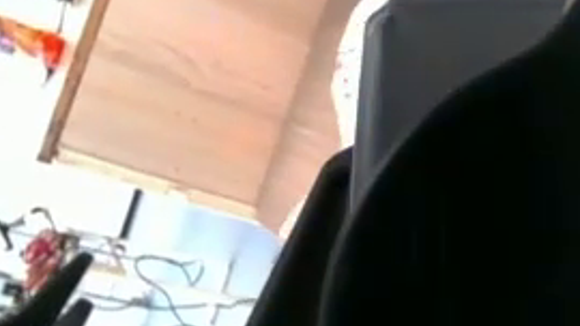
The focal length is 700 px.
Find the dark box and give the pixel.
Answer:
[458,50]

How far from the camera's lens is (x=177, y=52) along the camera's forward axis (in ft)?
2.89

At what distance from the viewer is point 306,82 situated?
90.8 cm

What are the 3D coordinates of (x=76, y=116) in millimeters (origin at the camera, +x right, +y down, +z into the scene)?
(-239, -52, 867)

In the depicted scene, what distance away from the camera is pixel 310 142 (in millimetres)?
833

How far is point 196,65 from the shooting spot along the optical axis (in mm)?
891

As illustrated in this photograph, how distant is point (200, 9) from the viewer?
875 mm

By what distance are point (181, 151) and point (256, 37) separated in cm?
16.9

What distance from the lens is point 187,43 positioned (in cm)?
88.1

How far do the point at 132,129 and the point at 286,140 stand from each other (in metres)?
0.18

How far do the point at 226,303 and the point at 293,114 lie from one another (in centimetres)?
215.5

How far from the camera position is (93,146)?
0.88 meters

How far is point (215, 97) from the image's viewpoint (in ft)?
2.98

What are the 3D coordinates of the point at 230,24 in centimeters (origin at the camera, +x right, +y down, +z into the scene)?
(-6.8, -16.8, 89.0)

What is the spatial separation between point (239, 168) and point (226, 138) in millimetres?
43
